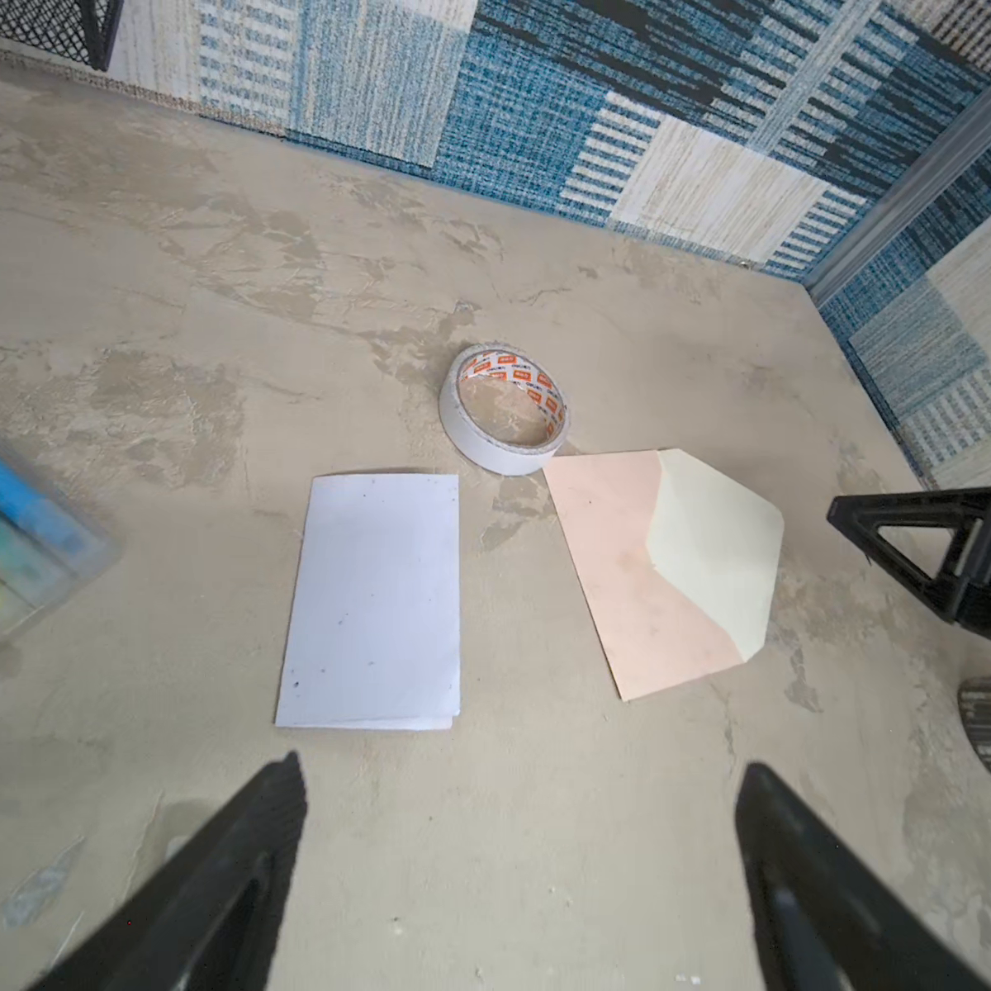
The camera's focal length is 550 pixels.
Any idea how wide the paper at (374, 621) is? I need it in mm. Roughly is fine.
83
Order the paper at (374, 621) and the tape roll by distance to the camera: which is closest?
paper
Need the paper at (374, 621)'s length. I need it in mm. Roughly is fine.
127
